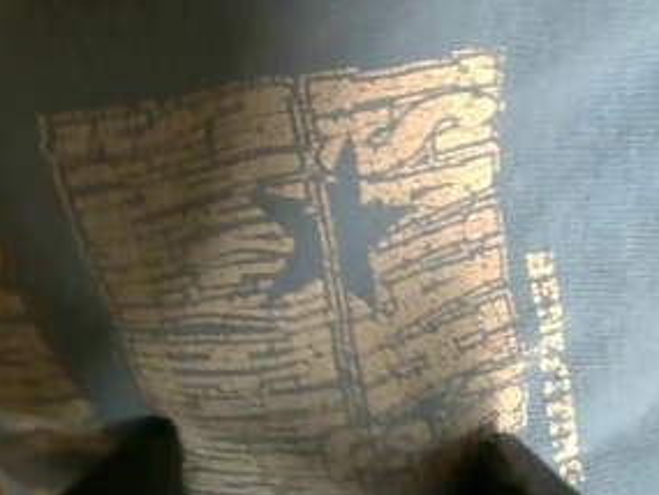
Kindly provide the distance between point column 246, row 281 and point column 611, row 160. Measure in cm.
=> My estimate is 5.1 cm.
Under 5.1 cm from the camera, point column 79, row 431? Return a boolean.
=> false
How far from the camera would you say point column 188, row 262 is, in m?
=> 0.084 m, roughly.
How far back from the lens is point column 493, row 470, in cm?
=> I'd say 8.7 cm.
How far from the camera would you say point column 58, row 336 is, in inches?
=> 3.3 in.
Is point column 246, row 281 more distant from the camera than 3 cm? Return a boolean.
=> true
